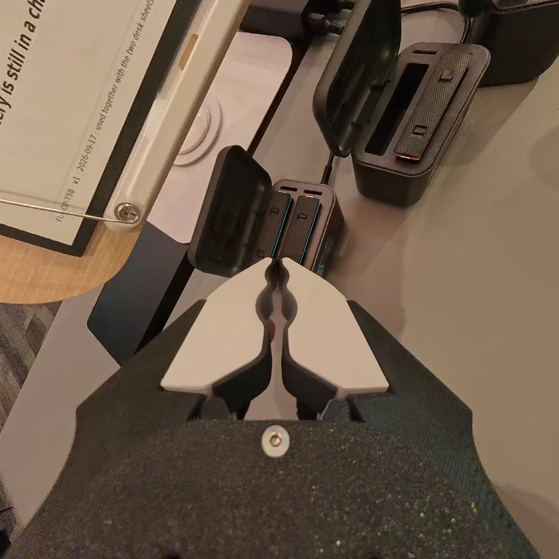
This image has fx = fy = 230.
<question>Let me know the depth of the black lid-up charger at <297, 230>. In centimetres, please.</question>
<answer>14.6</answer>
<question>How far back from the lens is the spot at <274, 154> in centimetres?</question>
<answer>22.3</answer>
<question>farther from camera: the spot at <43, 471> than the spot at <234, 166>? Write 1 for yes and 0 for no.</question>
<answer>1</answer>
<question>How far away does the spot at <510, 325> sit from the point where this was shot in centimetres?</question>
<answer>14.5</answer>
